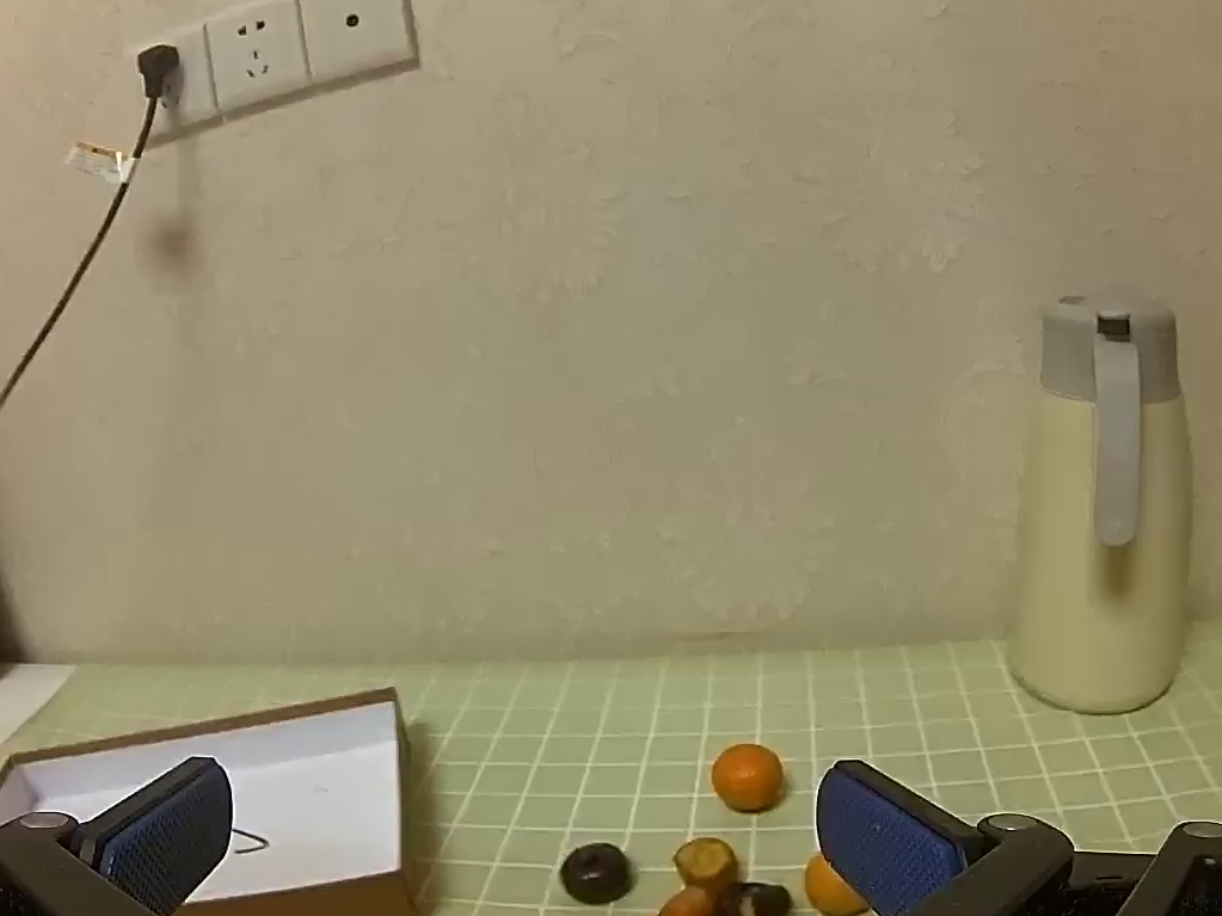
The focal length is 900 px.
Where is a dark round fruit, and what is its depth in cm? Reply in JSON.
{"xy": [597, 872], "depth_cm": 46.7}
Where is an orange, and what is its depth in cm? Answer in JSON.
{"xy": [750, 780], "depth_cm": 50.6}
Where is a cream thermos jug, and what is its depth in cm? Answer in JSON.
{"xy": [1109, 452], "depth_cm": 42.8}
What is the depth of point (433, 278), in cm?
66.3
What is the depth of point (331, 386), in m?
0.715
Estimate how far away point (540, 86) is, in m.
0.590
